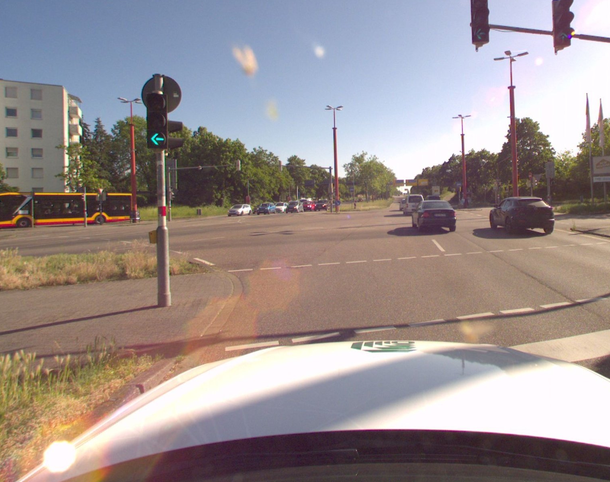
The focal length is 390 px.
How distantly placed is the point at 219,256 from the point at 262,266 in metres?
2.37

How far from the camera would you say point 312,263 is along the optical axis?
32.6ft

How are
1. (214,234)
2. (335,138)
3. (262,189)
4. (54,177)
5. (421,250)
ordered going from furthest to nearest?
(262,189) → (54,177) → (335,138) → (214,234) → (421,250)

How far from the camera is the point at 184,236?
66.3 feet

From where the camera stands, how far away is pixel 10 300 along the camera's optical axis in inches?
309

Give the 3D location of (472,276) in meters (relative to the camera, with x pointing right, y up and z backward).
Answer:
(3.34, -0.72, -7.36)

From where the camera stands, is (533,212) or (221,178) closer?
(533,212)

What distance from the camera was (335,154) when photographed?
46.7m

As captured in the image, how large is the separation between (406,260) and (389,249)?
2385 millimetres

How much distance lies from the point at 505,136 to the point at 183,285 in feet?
213

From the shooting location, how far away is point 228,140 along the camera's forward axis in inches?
2701

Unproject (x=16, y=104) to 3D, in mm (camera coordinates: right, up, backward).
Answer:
(-39228, 19149, -60978)

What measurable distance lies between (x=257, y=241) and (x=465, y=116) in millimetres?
44130

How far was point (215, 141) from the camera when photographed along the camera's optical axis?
2615 inches

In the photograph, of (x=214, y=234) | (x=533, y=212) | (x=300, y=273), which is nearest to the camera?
(x=300, y=273)

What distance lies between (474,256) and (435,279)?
3.26 m

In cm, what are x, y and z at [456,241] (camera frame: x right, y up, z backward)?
(529, -6, -1290)

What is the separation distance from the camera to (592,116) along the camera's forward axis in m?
28.3

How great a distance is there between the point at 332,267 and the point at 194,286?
293cm

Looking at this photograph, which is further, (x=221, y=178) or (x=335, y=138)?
(x=221, y=178)

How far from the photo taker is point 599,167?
2849 centimetres

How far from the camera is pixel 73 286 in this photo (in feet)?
29.0

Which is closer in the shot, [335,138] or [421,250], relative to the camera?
[421,250]
